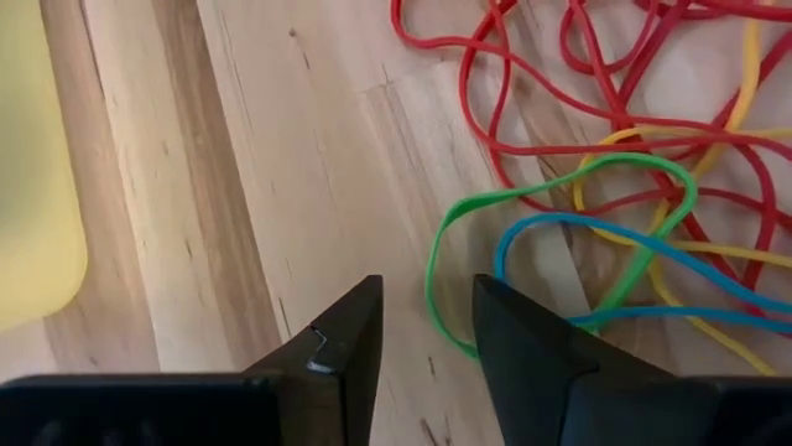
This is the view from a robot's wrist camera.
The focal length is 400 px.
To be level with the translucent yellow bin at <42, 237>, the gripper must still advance 2 centimetres.
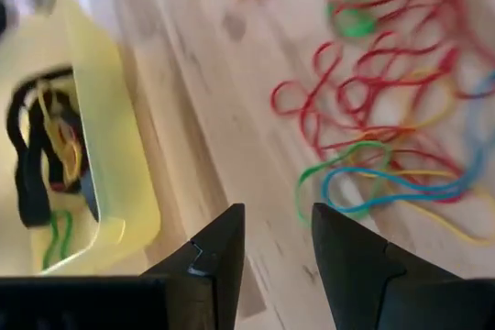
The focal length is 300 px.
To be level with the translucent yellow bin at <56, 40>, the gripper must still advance 24 centimetres.
